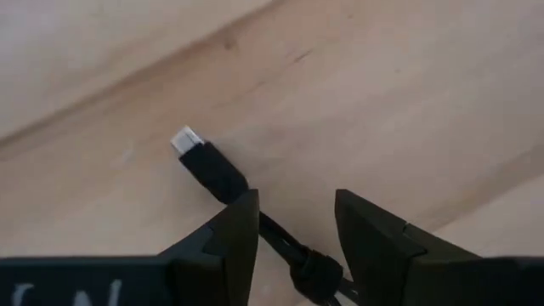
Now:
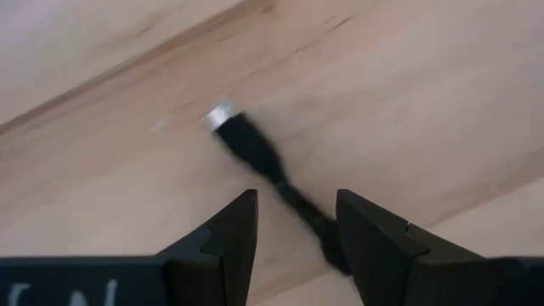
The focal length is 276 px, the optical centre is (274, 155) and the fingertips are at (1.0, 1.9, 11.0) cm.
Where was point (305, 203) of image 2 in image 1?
[274, 227]
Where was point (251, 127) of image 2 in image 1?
[219, 154]
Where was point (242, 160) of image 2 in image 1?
[210, 187]
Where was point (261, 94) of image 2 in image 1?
[224, 128]
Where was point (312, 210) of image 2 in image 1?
[280, 235]
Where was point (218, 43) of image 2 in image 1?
[181, 78]
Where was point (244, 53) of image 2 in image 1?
[207, 87]
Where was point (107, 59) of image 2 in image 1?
[71, 93]
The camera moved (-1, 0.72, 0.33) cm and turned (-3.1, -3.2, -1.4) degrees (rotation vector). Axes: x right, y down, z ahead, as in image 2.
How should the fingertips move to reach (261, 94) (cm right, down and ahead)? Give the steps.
Same point in image 1: (224, 128)
Lens distortion: small
Without the rotation = (224, 128) rotated by (3.1, 3.2, 1.4) degrees = (240, 112)
Parallax in x = 240 - 261 = -21 px
Pixels from centre = 240 - 274 = -34 px
Depth = (focal length · move right - pixels from centre · move ahead) / parallax = (276 · (-1) - (-34) · 0.33) / (-21) = (-276 - (-11.22)) / (-21) = -264.78 / (-21) = 12.6 cm
Right of the camera = (x - centre x) · depth / focal length = (261 - 274) · 12.6 / 276 = -0.6 cm
Down from the camera = (y - centre y) · depth / focal length = (94 - 155) · 12.6 / 276 = -2.8 cm
Offset = (right, down, depth) - fingertips = (-0.6, -2.8, 12.6) - (1.0, 1.9, 11.0) = (-1.6, -4.7, 1.6) cm
Between the fingers? no
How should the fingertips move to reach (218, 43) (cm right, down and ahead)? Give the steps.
Same point in image 1: (181, 78)
Lens distortion: small
Without the rotation = (181, 78) rotated by (3.1, 3.2, 1.4) degrees = (199, 61)
Parallax in x = 199 - 218 = -19 px
Pixels from centre = 199 - 274 = -75 px
Depth = (focal length · move right - pixels from centre · move ahead) / parallax = (276 · (-1) - (-75) · 0.33) / (-19) = (-276 - (-24.75)) / (-19) = -251.25 / (-19) = 13.2 cm
Right of the camera = (x - centre x) · depth / focal length = (218 - 274) · 13.2 / 276 = -2.7 cm
Down from the camera = (y - centre y) · depth / focal length = (43 - 155) · 13.2 / 276 = -5.4 cm
Offset = (right, down, depth) - fingertips = (-2.7, -5.4, 13.2) - (1.0, 1.9, 11.0) = (-3.7, -7.3, 2.2) cm
Between the fingers? no
